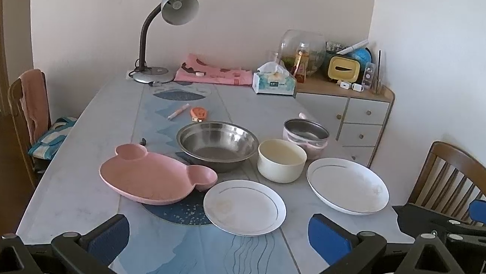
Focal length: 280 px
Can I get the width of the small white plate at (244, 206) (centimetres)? I'd estimate 15.7 centimetres.
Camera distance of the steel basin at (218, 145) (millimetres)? Maybe 699 millimetres.
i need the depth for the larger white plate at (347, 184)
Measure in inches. Roughly 24.2 inches from the viewpoint.
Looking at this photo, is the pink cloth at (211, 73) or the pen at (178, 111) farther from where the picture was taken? The pink cloth sits farther back.
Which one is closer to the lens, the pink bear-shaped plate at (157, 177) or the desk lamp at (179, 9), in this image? The pink bear-shaped plate sits closer.
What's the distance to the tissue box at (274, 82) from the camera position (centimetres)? Somewhere near 107.7 centimetres.
